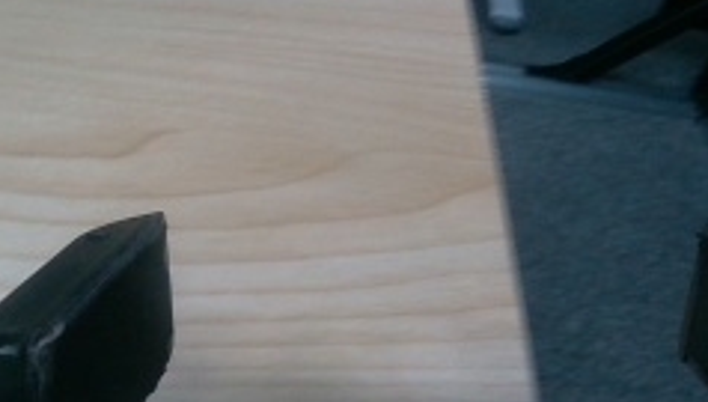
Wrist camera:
**Question:** Point to a grey floor. Not visible? Then just say "missing".
**Answer:** (x=629, y=314)

